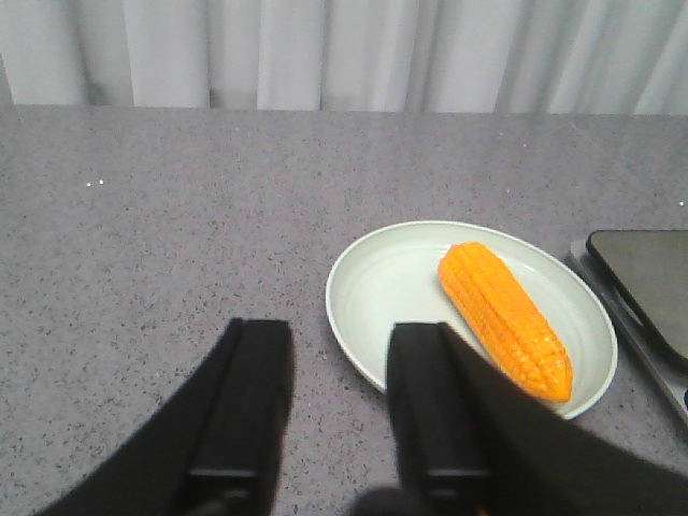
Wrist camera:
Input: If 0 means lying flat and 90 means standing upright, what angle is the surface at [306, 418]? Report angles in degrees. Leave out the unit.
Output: 0
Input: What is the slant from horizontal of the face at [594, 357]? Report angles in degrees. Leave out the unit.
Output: 49
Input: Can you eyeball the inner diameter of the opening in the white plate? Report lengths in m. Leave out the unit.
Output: 0.187
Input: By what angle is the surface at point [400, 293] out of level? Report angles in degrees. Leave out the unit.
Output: 3
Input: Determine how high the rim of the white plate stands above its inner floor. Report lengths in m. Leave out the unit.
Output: 0.023
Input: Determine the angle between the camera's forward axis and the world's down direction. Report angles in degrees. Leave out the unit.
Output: 52
